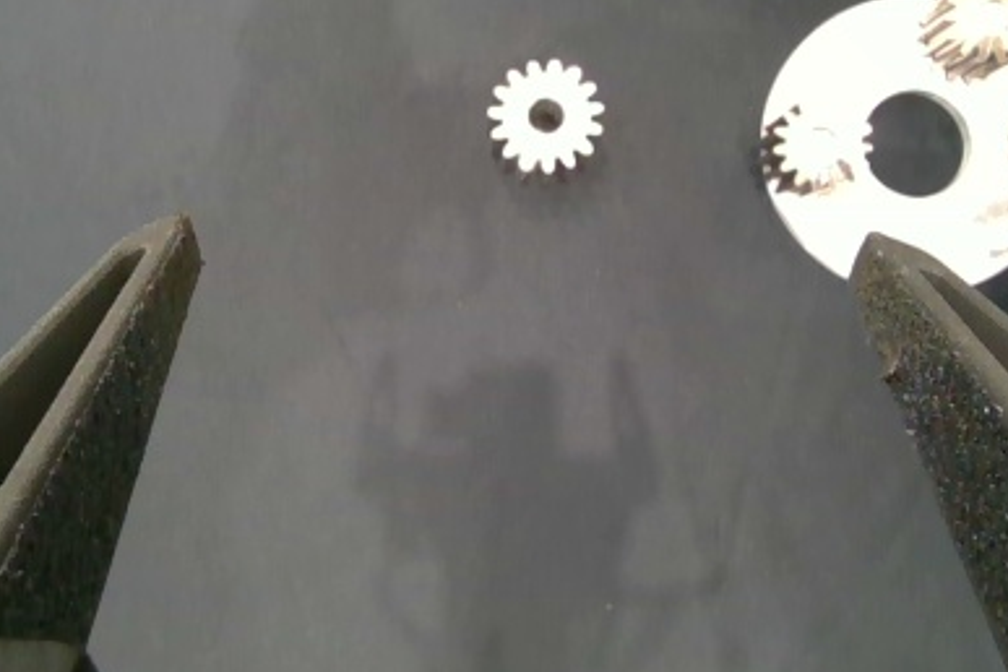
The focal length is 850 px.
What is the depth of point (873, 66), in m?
0.397
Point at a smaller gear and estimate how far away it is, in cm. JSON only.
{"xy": [980, 29], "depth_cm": 37.8}
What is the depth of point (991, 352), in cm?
10.2
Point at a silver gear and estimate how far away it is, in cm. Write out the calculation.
Position in the image: (545, 110)
Endpoints: (545, 66), (545, 173)
Apparent size = 173 - 66 = 107 px
True size: about 5.0 cm
Distance from the camera = focal length * true size / apparent size = 850 * 5.0 / 107 = 39.7 cm
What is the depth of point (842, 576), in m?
0.386
